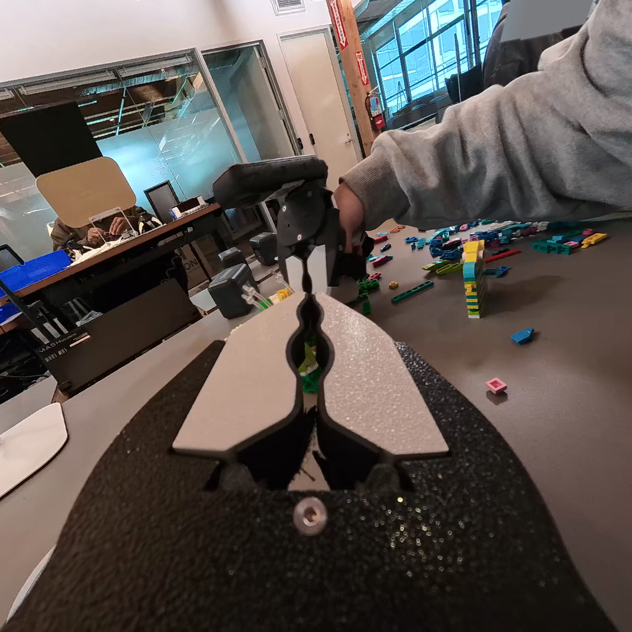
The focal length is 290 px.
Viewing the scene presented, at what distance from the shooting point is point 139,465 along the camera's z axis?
0.059 m

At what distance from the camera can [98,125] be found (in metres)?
2.985

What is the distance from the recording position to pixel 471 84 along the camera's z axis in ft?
5.384

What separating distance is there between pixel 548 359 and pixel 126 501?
0.226 meters

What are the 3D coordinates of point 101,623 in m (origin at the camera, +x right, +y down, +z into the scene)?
(-0.029, 0.041, 0.037)

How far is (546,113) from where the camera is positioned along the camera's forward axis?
25.9 cm

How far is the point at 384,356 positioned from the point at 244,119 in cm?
496.8

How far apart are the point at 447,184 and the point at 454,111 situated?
2.85 inches

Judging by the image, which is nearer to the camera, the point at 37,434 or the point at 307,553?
the point at 307,553

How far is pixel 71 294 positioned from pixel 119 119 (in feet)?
9.284

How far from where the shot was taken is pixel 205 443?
64mm

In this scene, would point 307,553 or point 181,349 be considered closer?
point 307,553

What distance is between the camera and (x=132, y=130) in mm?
3144

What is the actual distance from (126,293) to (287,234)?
1.747 metres

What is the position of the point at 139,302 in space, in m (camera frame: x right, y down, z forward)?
(-0.339, -0.026, 0.539)

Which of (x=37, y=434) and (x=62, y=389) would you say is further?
(x=62, y=389)

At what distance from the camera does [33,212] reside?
2.778 meters

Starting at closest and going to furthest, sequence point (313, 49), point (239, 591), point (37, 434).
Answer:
point (239, 591), point (37, 434), point (313, 49)

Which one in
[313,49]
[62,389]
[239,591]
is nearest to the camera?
[239,591]

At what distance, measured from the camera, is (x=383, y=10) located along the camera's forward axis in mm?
4303

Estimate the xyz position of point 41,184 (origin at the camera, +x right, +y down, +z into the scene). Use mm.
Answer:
(-1182, -565, 1198)

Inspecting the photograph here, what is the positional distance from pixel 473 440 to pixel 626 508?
110 millimetres

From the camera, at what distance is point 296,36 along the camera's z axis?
4.047 m
